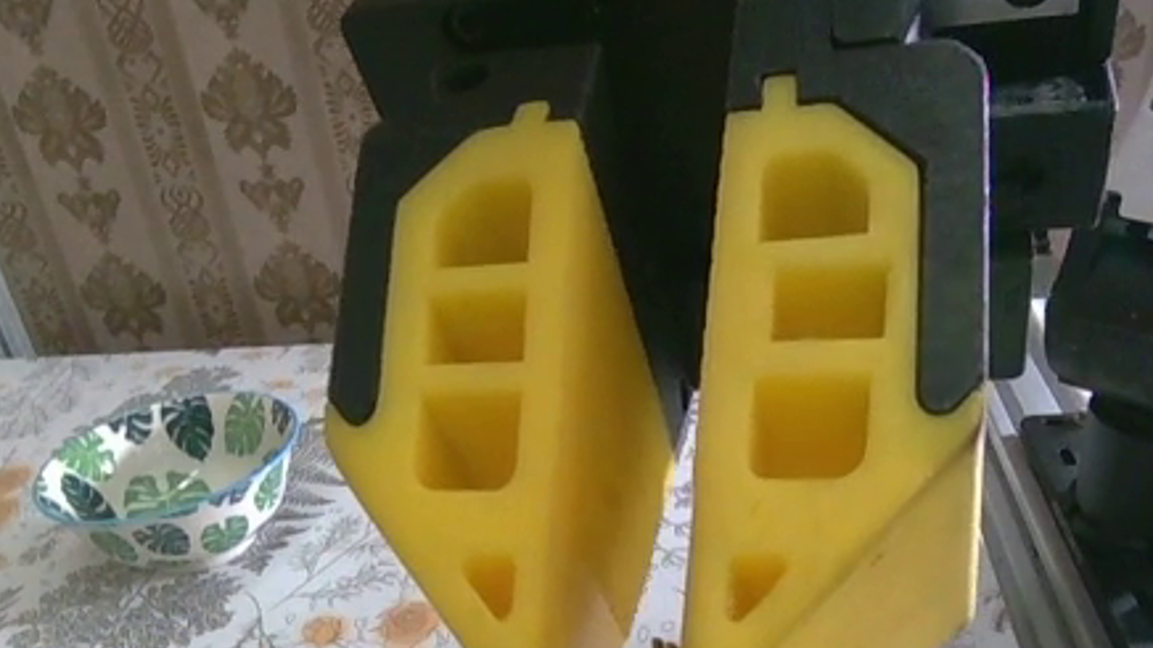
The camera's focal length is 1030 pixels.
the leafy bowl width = 11.7 centimeters
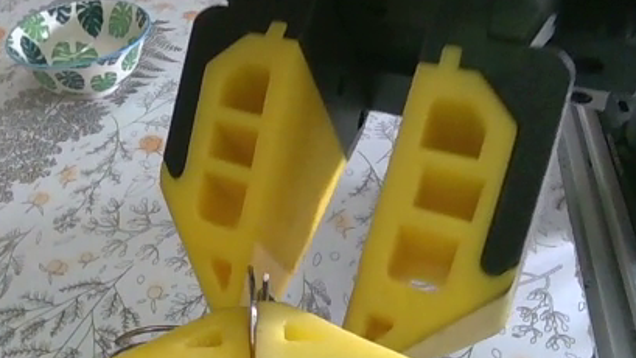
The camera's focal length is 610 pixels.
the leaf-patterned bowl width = 11.4 centimeters
